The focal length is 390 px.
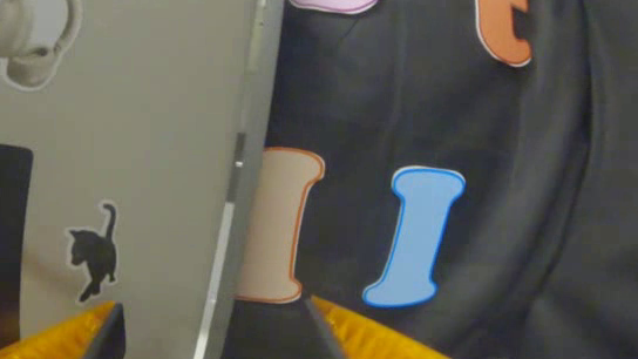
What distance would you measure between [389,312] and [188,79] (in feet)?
2.21

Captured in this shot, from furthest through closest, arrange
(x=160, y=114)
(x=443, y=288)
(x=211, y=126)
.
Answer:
(x=443, y=288), (x=211, y=126), (x=160, y=114)

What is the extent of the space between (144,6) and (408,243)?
25.59 inches

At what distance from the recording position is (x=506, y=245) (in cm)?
74.0

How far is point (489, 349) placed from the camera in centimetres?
77.9

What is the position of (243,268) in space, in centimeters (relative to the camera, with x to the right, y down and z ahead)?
(-12.7, 18.0, 64.2)

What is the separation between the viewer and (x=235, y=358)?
2.197 feet

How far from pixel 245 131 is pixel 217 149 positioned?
0.112ft

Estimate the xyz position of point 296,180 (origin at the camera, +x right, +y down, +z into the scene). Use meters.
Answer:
(-0.039, 0.001, 0.647)

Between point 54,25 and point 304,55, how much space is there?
0.56 m

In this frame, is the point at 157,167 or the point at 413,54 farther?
the point at 413,54

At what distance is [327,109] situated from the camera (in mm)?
651

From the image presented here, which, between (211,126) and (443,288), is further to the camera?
(443,288)

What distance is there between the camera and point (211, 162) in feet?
0.84

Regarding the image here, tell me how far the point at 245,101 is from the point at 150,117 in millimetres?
111

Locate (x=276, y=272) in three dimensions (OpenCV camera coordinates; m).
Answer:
(-0.070, 0.191, 0.658)

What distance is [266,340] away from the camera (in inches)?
26.68

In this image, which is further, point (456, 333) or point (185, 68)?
point (456, 333)

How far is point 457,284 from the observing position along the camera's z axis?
73.7cm

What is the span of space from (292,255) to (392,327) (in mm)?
296

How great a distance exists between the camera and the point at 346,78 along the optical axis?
65.2 centimetres

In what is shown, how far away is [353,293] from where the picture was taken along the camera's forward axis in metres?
0.70

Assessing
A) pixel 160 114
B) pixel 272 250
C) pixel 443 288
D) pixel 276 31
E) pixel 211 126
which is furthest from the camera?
pixel 443 288
